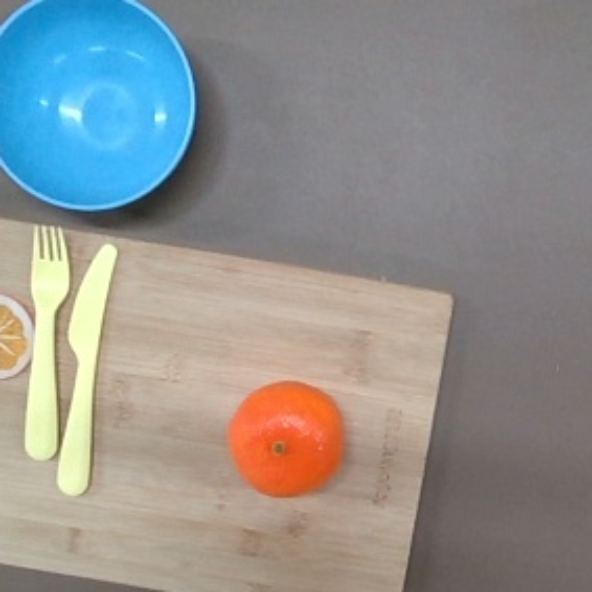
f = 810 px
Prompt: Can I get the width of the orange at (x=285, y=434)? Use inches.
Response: about 2.8 inches

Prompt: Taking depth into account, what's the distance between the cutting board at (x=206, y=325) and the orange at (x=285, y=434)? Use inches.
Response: about 4.1 inches

